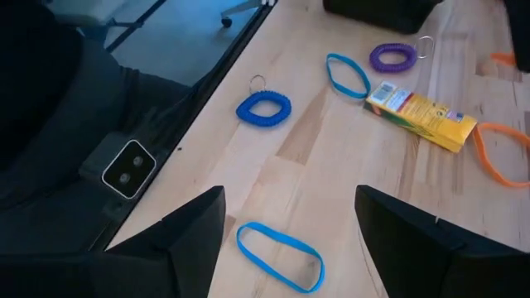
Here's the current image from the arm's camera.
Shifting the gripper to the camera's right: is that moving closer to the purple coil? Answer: yes
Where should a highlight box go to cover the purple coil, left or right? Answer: right
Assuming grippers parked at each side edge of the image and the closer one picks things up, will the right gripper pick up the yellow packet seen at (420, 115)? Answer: yes
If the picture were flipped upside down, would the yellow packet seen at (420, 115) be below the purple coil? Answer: no
